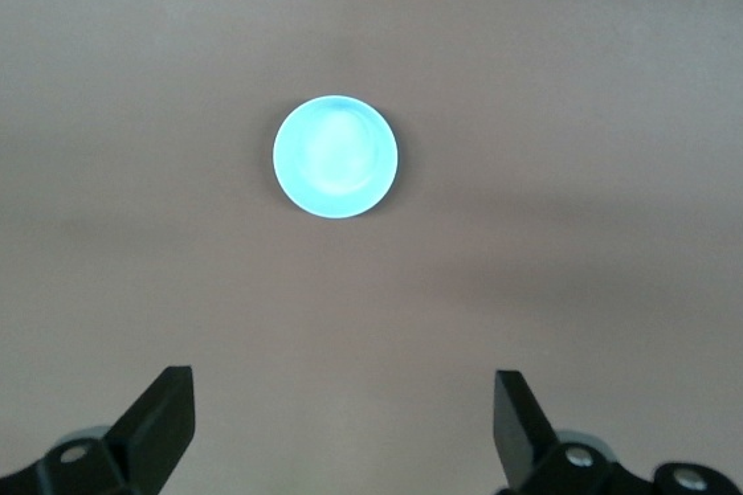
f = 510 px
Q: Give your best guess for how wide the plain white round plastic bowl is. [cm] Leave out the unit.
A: 12.1
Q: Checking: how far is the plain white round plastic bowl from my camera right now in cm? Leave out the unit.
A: 53.6
